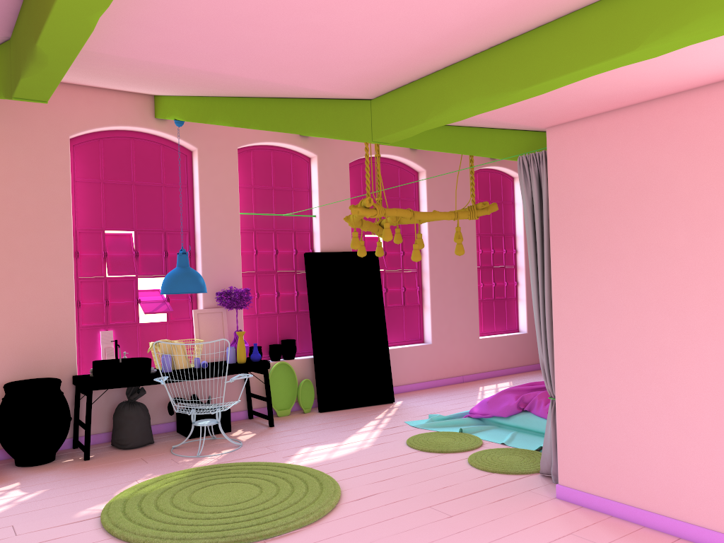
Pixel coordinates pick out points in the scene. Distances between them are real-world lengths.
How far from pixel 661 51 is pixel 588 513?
340cm

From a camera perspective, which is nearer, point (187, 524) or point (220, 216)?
point (187, 524)

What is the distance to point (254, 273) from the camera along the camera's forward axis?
8623 mm

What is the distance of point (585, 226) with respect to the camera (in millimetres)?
4700

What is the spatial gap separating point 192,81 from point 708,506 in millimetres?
4434

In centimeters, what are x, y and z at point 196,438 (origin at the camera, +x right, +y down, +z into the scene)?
(-192, 186, 730)

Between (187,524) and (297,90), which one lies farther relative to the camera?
(187,524)

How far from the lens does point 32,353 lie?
6862 millimetres

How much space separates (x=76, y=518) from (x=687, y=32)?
5097 millimetres

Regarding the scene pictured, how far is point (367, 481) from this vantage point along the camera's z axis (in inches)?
218

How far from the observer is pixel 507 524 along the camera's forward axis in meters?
4.46

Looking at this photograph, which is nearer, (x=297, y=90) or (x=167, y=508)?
(x=297, y=90)

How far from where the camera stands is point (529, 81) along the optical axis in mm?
2976

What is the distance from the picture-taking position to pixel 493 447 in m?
6.48

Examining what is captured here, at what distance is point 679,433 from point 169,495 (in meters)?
3.91

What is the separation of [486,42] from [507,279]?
8.77 meters

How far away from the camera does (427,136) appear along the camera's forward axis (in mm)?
6620

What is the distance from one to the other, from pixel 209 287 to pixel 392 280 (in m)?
3.13

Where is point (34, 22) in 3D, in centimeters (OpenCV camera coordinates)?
(-118, -92, 226)

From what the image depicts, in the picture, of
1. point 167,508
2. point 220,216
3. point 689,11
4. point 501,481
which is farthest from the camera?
point 220,216

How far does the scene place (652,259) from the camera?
4.27m

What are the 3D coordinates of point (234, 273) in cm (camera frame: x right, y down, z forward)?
(-167, -7, 823)

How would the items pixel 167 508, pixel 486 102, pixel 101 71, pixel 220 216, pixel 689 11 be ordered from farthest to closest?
pixel 220 216, pixel 167 508, pixel 101 71, pixel 486 102, pixel 689 11
